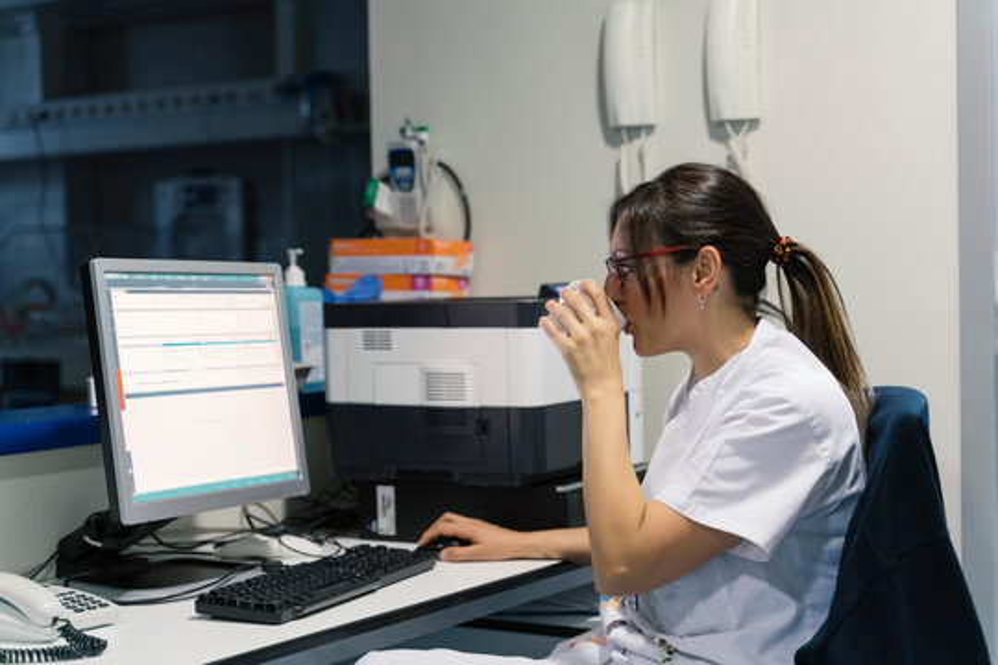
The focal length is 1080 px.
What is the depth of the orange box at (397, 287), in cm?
255.1
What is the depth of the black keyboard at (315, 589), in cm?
145.9
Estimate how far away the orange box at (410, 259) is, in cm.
257.8
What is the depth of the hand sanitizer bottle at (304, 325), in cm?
223.4
